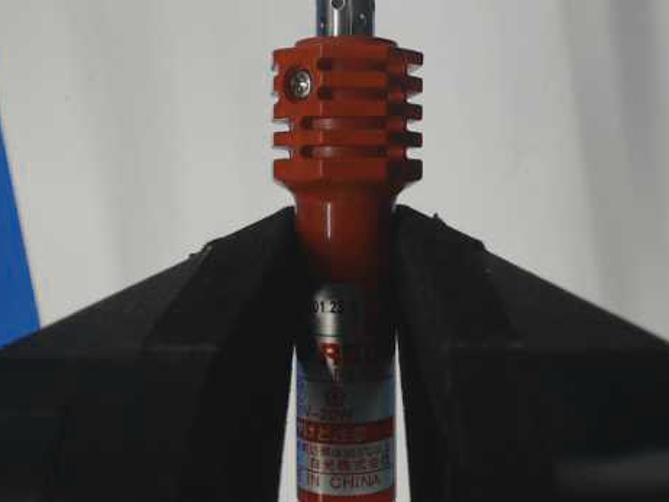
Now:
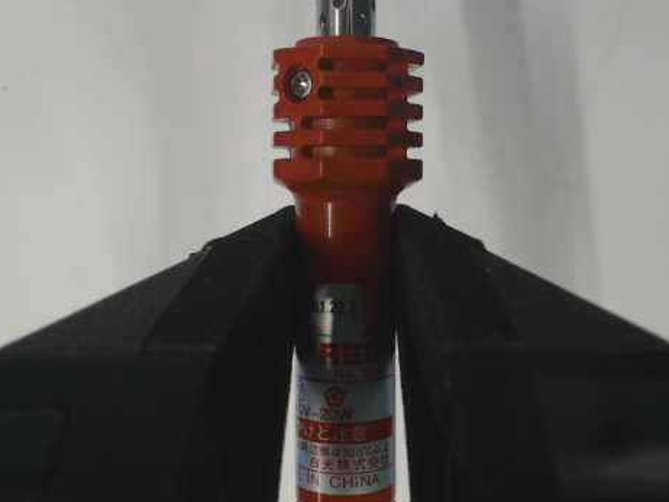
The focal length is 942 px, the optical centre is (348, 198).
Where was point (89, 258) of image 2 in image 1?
[156, 220]
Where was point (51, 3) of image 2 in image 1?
[134, 15]
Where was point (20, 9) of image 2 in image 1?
[110, 20]
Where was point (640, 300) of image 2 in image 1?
[607, 250]
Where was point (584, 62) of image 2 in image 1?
[545, 53]
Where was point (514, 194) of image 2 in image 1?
[497, 160]
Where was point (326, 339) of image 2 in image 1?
moved
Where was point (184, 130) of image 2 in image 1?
[233, 113]
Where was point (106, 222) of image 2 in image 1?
[171, 189]
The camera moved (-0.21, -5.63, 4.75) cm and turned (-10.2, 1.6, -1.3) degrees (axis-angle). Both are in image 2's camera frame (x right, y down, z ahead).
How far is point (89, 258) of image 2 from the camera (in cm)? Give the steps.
Match in image 1: (156, 220)
Lens distortion: small
With the camera's turn undone = (156, 220) rotated by (10.2, -1.6, 1.3) degrees = (127, 46)
Shift in y = 46 - 258 = -212 px
Pixels from centre = 46 - 198 = -152 px
Depth = (focal length × move down - pixels from centre × move ahead) / shift = (942 × (-5.63) - (-152) × 4.75) / (-212) = (-5303.46 - (-722)) / (-212) = -4581.46 / (-212) = 21.6 cm
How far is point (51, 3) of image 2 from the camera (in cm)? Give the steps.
Match in image 1: (134, 15)
Lens distortion: small
With the camera's turn undone = (134, 15) rotated by (10.2, -1.6, 1.3) degrees = (100, -175)
Shift in y = -175 - 3 = -178 px
Pixels from centre = -175 - 198 = -373 px
Depth = (focal length × move down - pixels from centre × move ahead) / shift = (942 × (-5.63) - (-373) × 4.75) / (-178) = (-5303.46 - (-1771.75)) / (-178) = -3531.71 / (-178) = 19.8 cm
